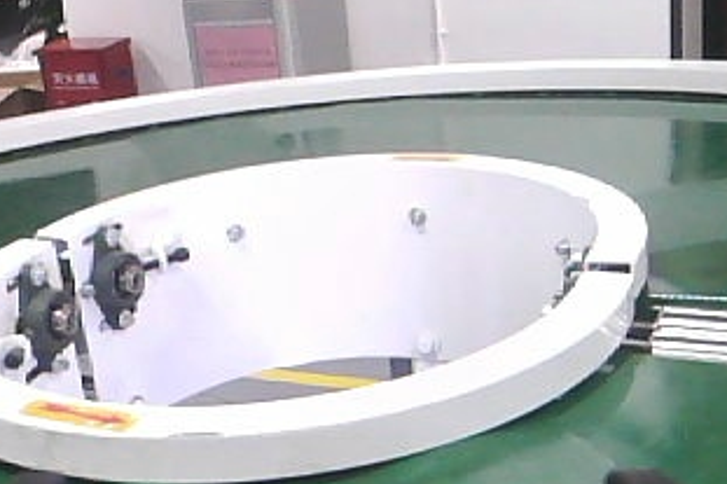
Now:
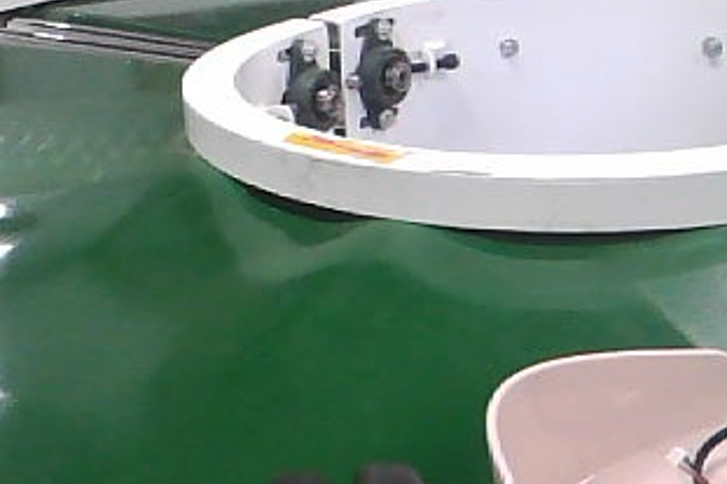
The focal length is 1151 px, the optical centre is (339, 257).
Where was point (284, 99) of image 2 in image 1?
[18, 327]
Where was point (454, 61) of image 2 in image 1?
[185, 254]
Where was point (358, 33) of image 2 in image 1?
[87, 243]
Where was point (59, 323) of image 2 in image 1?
out of view
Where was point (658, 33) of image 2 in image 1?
[368, 208]
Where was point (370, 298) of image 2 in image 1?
out of view
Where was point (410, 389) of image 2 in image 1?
out of view
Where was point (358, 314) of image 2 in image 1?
out of view
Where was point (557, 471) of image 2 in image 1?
out of view
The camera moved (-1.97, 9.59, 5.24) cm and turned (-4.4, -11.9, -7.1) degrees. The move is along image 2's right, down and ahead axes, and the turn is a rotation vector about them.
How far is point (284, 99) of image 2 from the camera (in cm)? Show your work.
In image 1: (18, 327)
Lens distortion: small
With the camera's turn undone = (18, 327) rotated by (4.4, 11.9, 7.1) degrees = (264, 213)
Parallax in y = 213 - 99 = 114 px
Pixels from centre = 213 - 257 = -44 px
Depth = (focal length * move down - pixels from centre * move ahead) / parallax = (1151 * 9.59 - (-44) * 5.24) / 114 = (11038.09 - (-230.56)) / 114 = 11268.65 / 114 = 98.8 cm
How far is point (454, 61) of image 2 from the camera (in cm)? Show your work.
In image 1: (185, 254)
Lens distortion: small
With the camera's turn undone = (185, 254) rotated by (4.4, 11.9, 7.1) degrees = (432, 161)
Parallax in y = 161 - 61 = 100 px
Pixels from centre = 161 - 257 = -96 px
Depth = (focal length * move down - pixels from centre * move ahead) / parallax = (1151 * 9.59 - (-96) * 5.24) / 100 = (11038.09 - (-503.04)) / 100 = 11541.13 / 100 = 115.4 cm
